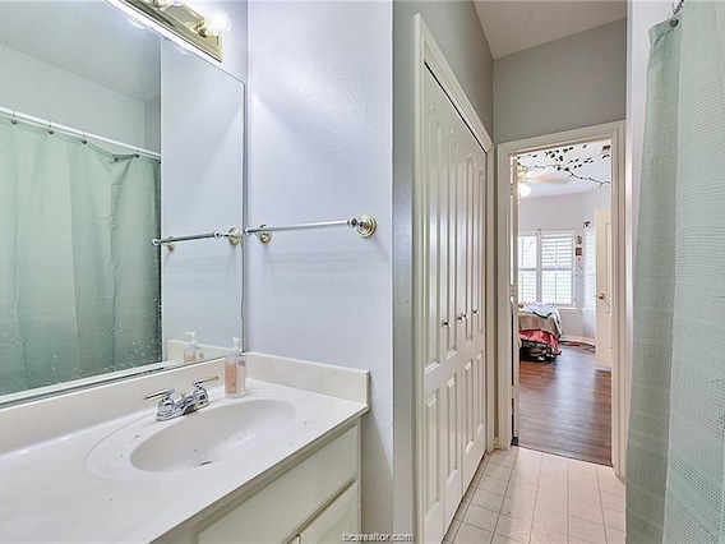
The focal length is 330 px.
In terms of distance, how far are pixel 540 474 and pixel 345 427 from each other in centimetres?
173

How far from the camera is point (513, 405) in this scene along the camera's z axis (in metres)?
2.40

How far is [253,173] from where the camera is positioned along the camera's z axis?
1.39 meters

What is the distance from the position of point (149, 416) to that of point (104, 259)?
51 cm

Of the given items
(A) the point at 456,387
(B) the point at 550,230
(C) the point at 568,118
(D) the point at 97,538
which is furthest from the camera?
(B) the point at 550,230

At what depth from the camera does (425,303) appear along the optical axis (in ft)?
4.06

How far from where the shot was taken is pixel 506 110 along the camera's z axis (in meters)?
2.33

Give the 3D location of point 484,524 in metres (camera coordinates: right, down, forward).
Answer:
(0.61, 1.26, 1.60)

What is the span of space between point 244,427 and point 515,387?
2.04 metres

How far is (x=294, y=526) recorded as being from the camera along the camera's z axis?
810 mm

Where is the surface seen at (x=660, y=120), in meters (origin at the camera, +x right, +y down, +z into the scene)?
(0.80, -0.40, 0.83)

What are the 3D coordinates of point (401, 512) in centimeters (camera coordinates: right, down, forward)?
(13, 80, 109)

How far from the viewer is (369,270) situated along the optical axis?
107cm

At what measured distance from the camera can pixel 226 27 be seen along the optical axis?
1287 mm

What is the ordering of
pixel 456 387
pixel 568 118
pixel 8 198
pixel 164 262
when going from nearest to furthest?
pixel 8 198 → pixel 164 262 → pixel 456 387 → pixel 568 118

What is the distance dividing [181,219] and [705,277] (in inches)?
58.7

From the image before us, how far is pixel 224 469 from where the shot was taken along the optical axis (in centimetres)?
72

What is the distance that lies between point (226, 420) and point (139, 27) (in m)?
1.34

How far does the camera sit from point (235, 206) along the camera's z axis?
140 centimetres

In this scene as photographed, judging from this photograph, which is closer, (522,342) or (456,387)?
(456,387)

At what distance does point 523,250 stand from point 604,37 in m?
4.84

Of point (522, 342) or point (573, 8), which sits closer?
point (573, 8)

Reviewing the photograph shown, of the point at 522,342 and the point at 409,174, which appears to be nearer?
the point at 409,174
